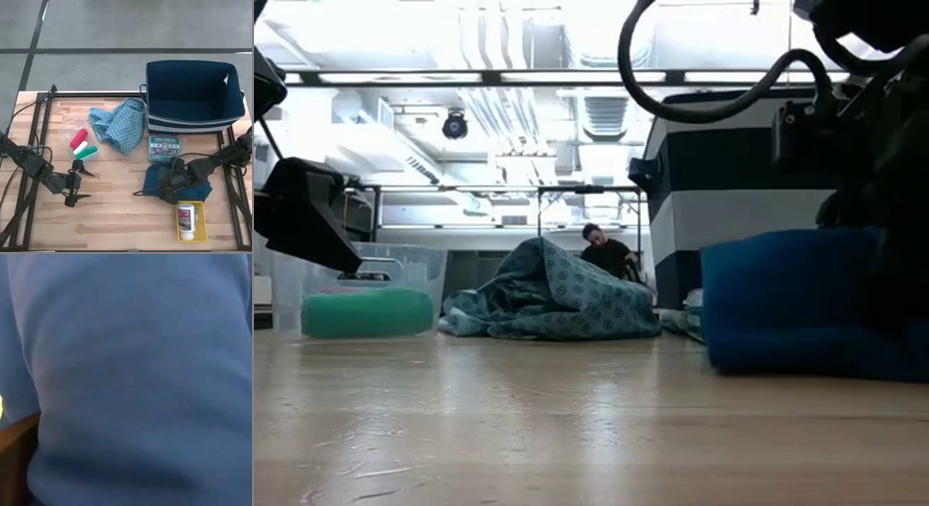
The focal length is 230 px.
How far must the arm move sideways so the gripper is aligned with the cloth seen at [148, 463] (m)? Leave out the unit. Use signs: + is left. 0.005
Give the depth of the cloth seen at [148, 463] relative to the camera. [m] Leave out the unit. 0.060
